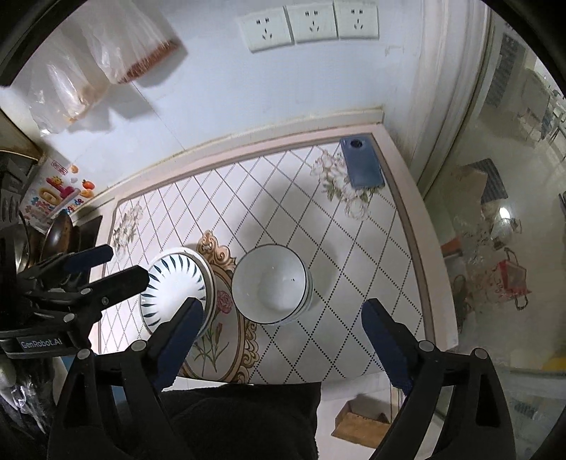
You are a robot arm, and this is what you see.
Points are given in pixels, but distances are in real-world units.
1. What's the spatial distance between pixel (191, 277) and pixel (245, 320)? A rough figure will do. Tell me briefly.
roughly 6 inches
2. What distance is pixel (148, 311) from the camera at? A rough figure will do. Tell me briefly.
The camera is 15 inches from pixel (148, 311).
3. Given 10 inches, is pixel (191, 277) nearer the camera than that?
no
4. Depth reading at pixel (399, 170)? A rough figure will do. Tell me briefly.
17 inches, roughly.
